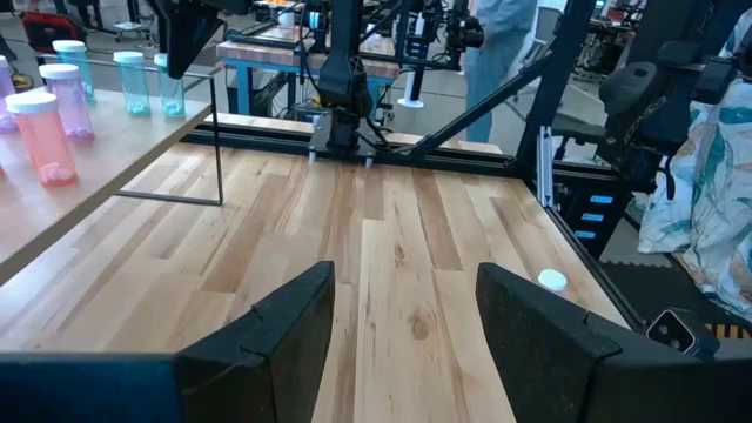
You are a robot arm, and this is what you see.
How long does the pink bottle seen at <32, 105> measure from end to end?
6.5cm
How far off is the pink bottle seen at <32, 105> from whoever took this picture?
25.3cm
